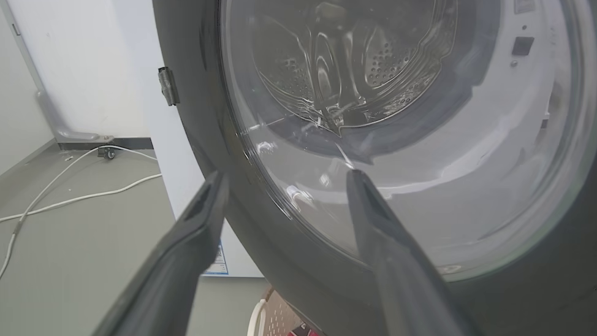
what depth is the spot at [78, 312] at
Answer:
60.3 centimetres
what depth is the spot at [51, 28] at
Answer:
89.9 centimetres
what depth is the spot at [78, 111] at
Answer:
106.7 centimetres
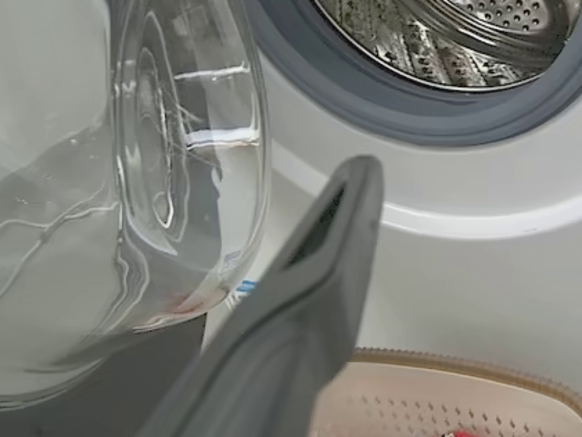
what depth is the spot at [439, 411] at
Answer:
61.8 centimetres
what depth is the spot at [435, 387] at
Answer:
60.6 centimetres
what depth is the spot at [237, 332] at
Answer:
8.7 centimetres
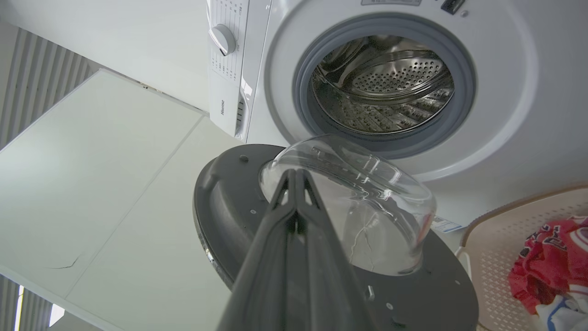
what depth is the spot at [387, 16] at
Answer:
33.7 centimetres
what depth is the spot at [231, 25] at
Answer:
41.7 centimetres
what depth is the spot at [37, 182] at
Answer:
105.6 centimetres
